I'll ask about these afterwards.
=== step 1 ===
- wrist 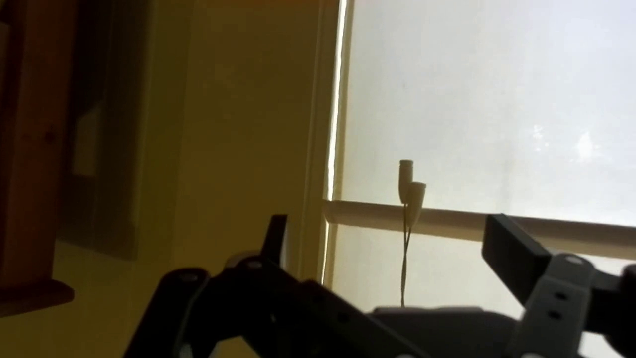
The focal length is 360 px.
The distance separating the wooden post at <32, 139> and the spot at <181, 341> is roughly 34 cm.
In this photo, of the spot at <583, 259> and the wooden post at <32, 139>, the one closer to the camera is the spot at <583, 259>.
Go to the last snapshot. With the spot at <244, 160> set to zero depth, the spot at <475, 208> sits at -7 cm.
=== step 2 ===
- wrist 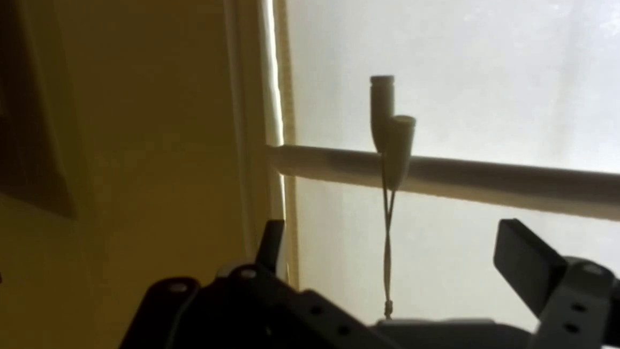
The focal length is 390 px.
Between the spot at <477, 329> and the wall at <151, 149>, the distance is 22 cm.
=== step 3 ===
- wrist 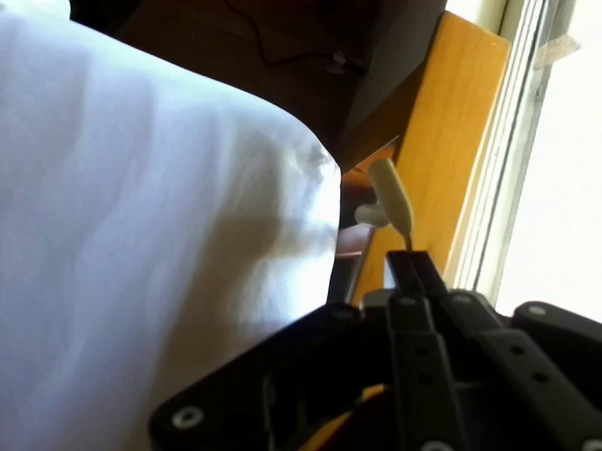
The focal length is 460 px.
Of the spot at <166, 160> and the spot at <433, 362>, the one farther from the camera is the spot at <166, 160>.
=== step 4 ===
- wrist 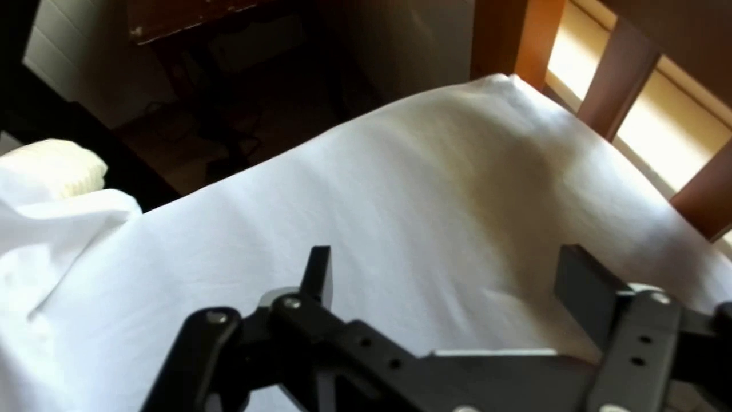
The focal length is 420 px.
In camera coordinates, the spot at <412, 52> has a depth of 91 cm.
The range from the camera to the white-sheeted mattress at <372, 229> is 26 cm.
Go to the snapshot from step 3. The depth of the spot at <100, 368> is 39 cm.
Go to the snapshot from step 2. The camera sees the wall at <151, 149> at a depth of 25 cm.
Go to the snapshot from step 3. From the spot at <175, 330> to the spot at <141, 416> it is 7 cm.
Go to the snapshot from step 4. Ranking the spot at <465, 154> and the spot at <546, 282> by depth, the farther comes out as the spot at <465, 154>.
